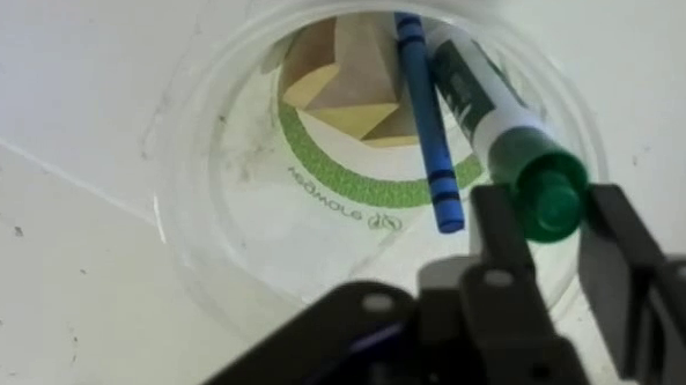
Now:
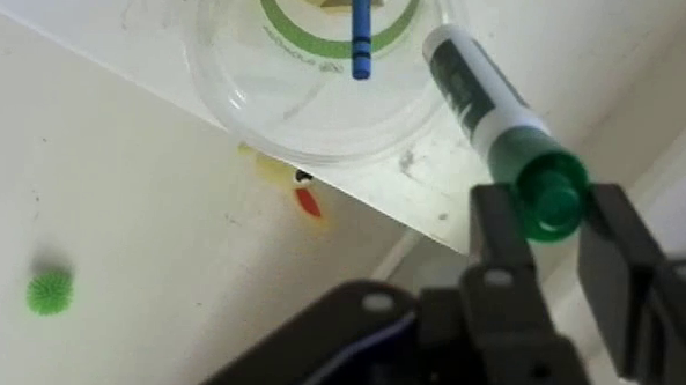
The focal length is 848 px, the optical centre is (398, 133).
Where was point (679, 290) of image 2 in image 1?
on the gripper
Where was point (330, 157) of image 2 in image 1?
hidden
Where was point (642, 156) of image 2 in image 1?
out of view
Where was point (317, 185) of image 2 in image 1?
hidden
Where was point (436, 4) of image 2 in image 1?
[557, 121]
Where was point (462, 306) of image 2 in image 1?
on the gripper
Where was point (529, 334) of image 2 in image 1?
on the gripper
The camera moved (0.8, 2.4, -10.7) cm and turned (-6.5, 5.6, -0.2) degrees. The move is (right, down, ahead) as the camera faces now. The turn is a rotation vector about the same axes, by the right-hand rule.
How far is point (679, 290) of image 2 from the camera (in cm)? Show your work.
In image 1: it moves with the camera, so can't triangulate
Depth by eye ≈ 12.3 cm
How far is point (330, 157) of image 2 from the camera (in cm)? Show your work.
In image 1: hidden, so can't triangulate
Depth by eye ≈ 43.0 cm
